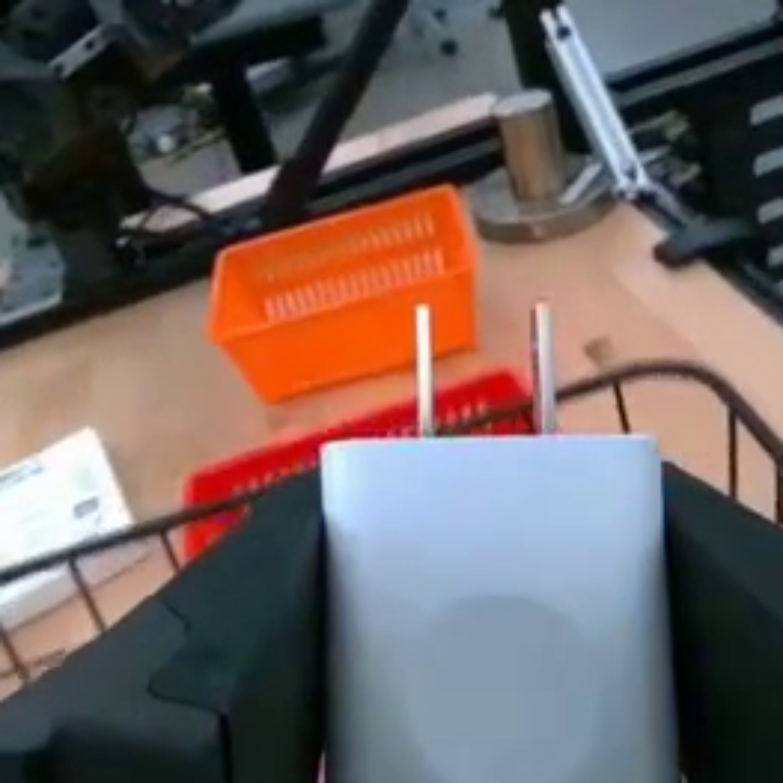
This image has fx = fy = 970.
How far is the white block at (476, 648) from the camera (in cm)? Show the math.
Real span: about 3.0 cm
Edges: (328, 653), (670, 642)
Span in pixels = sqrt((670 - 328)^2 + (653 - 642)^2) = 342 px
Depth = focal length * real span / span in pixels = 970 * 3.0 / 342 = 8.5 cm
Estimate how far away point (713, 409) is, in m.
0.44
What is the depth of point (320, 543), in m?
0.09
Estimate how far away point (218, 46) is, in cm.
111.9
